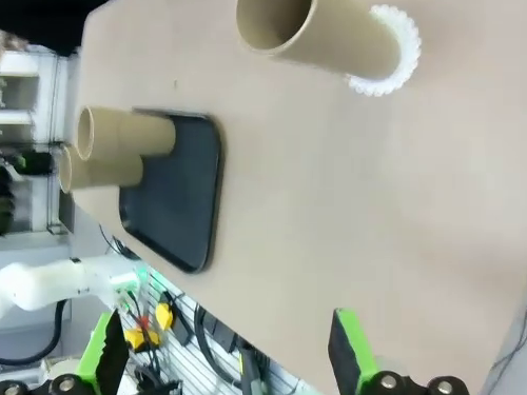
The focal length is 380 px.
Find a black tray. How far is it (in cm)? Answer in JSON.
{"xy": [168, 212], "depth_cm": 69.4}
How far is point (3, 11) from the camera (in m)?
1.404
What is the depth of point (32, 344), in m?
4.662
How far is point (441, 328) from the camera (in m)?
0.318
